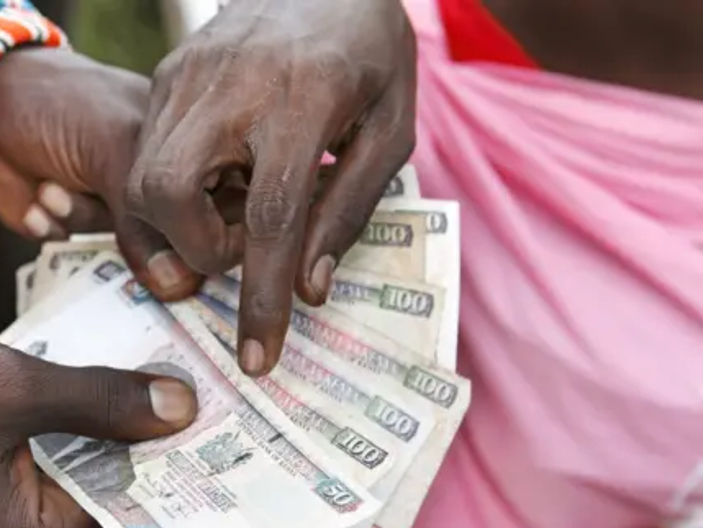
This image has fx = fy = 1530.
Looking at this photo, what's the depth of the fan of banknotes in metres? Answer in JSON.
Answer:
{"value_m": 0.606}
